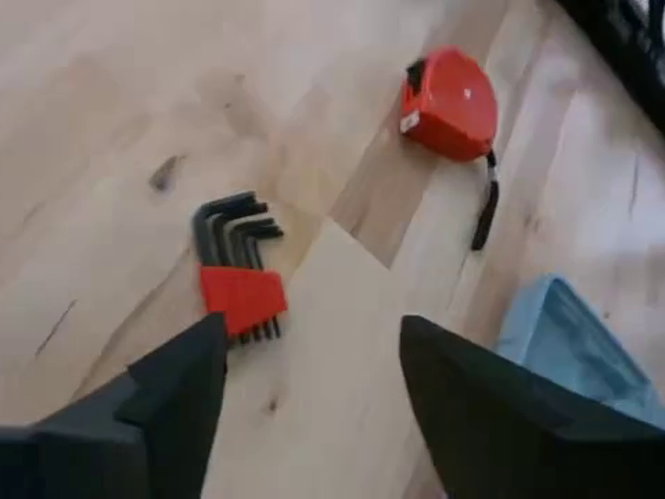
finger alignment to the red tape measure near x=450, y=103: Right: 8.9 centimetres; up: 4.9 centimetres.
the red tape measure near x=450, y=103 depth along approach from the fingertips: 16.6 centimetres.
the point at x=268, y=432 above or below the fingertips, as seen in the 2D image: Below.
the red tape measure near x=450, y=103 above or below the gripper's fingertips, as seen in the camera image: Above.
